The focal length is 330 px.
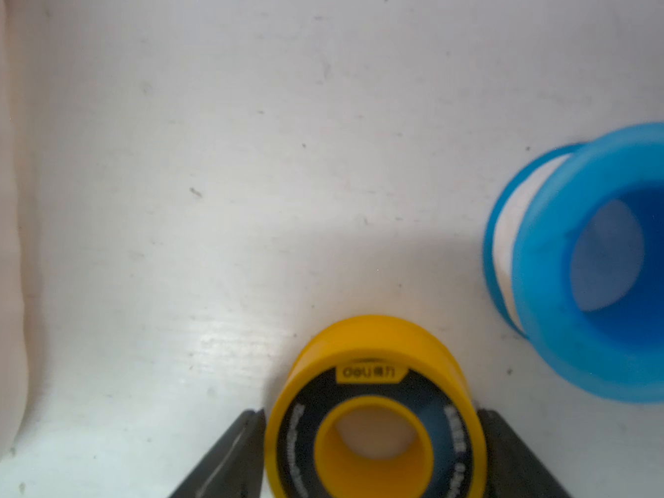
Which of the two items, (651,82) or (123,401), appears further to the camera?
(123,401)

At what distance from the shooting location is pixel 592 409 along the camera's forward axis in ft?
0.29

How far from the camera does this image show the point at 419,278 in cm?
9.2

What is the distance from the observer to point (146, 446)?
114 millimetres

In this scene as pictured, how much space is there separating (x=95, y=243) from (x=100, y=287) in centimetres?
1.3

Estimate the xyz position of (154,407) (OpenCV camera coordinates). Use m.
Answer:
(-0.055, 0.046, 0.111)

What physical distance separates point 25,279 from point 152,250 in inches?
1.63

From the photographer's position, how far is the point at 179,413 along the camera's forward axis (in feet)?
0.36

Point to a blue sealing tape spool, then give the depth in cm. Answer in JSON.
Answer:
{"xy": [654, 371], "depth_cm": 6.5}

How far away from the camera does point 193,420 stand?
11.0cm

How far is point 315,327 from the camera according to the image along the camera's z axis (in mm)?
99

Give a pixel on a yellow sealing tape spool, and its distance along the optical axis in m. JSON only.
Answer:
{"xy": [377, 346], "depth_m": 0.080}

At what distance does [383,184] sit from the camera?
9.1 cm

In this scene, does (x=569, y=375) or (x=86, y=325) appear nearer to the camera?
(x=569, y=375)

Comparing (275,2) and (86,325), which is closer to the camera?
(275,2)

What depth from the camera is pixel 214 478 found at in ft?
0.24

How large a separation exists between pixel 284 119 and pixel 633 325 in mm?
100

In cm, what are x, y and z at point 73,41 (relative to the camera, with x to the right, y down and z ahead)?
(-7.2, -5.4, 9.9)

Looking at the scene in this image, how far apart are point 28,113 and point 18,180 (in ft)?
0.06
